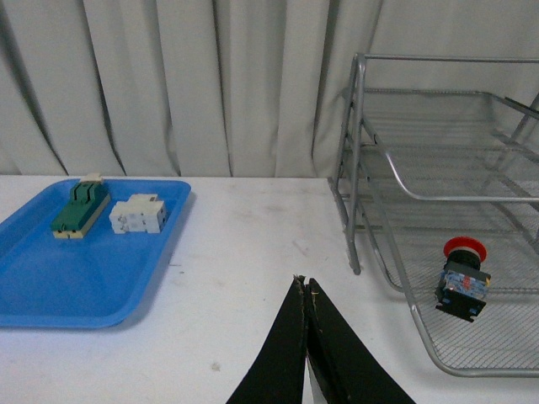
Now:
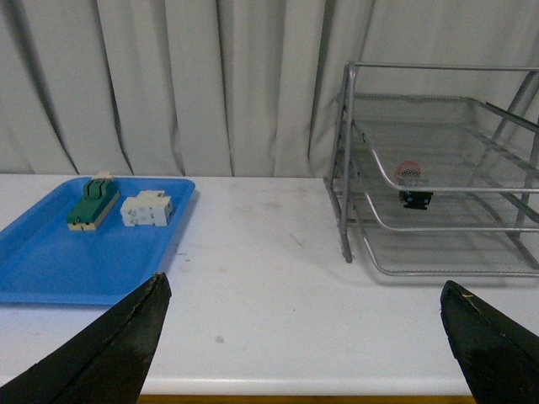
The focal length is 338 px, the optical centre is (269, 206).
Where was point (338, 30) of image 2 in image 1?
[346, 19]
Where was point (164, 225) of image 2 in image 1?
[157, 232]
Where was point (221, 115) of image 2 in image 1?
[218, 112]
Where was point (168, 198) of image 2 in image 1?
[160, 202]
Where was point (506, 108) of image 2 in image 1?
[529, 104]
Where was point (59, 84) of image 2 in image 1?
[43, 79]
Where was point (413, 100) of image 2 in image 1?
[426, 95]
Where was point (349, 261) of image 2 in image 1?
[358, 272]
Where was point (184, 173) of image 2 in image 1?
[179, 173]
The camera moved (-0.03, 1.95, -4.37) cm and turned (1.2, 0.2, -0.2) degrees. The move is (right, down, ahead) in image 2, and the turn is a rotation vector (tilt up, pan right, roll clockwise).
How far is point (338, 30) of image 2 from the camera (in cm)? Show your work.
Match in image 1: (346, 19)
Lens distortion: small
Without the rotation = (346, 19) rotated by (-1.2, -0.2, 0.2) degrees = (345, 29)
Disparity in x = 345 − 338 = 7 px, too small to triangulate
Depth ≈ 56.9 cm
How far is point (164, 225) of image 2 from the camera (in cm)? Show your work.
Match in image 1: (157, 232)
Lens distortion: small
Without the rotation = (157, 232) rotated by (-1.2, -0.2, 0.2) degrees = (155, 239)
Disparity in y = 239 − 225 = 14 px
Pixels from centre = 239 − 206 = 33 px
Depth = (focal length × move down − pixels from centre × move ahead) ÷ disparity = (338 × 1.95 − 33 × (-4.37)) ÷ 14 = (659.1 − (-144.21)) ÷ 14 = 803.31 ÷ 14 = 57.4 cm
